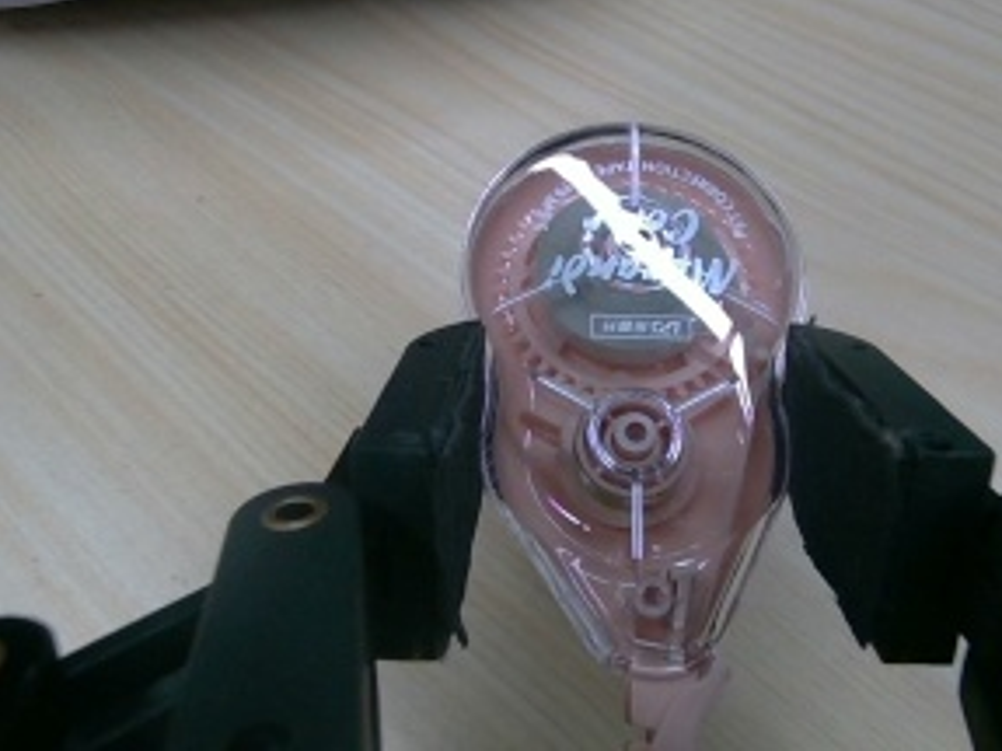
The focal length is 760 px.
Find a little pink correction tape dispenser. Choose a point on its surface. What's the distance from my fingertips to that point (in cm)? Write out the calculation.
Where the fingertips would meet: at (627, 375), depth ~ 11.2 cm
Little pink correction tape dispenser: at (633, 270), depth ~ 9.0 cm
Forward = object depth - fingertip depth = 9.0 - 11.2 = -2.2 cm
Right of the fingertips ~ -0.1 cm
Down from the fingertips ~ -1.4 cm
Straight-line distance = sqrt(forward**2 + right**2 + down**2) = sqrt((-2.2)**2 + (-0.1)**2 + (-1.4)**2) = 2.6 cm
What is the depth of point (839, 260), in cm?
18.3
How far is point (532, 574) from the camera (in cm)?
14.3
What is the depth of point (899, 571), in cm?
7.1
